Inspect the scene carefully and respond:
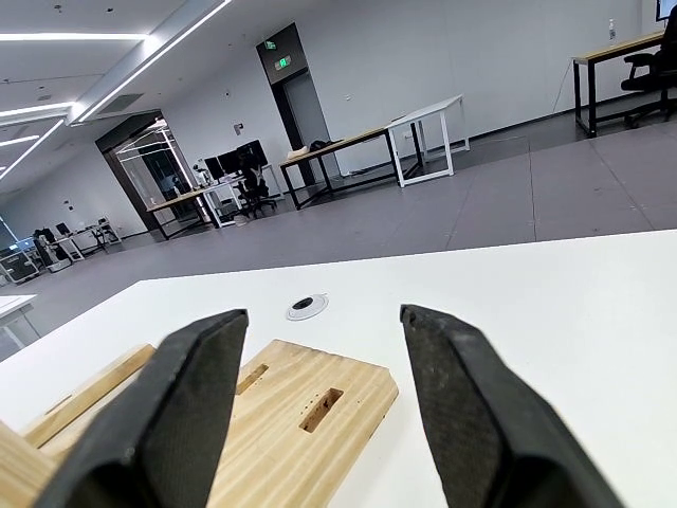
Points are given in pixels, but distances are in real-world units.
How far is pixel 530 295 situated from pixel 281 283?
34.1 centimetres

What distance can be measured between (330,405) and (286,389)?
0.037 meters

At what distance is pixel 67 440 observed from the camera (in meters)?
0.306

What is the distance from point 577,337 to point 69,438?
1.494 ft

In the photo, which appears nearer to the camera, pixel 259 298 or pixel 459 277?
pixel 459 277

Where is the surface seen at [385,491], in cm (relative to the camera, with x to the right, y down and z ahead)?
(2.9, 12.0, 18.2)

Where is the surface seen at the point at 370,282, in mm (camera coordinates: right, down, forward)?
(46, 3, 410)

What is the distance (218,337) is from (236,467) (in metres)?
0.147

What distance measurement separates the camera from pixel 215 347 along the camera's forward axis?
7.8 centimetres

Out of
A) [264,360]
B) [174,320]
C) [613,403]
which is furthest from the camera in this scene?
[174,320]

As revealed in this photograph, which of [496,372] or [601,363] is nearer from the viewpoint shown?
[496,372]

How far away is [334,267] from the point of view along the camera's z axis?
1.593 feet

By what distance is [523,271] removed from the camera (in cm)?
32.6

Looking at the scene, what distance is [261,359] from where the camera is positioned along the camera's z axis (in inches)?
10.80

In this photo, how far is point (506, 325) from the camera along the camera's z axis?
10.69 inches

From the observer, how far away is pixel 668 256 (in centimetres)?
27.0

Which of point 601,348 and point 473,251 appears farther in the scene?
point 473,251

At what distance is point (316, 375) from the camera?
23.4 centimetres

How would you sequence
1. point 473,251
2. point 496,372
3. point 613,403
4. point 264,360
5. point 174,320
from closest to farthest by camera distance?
1. point 496,372
2. point 613,403
3. point 264,360
4. point 473,251
5. point 174,320

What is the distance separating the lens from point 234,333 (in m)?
0.090

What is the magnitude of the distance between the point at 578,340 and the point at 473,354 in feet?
0.752

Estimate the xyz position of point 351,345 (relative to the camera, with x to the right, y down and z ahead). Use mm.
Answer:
(17, 65, 315)

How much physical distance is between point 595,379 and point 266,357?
0.236 meters
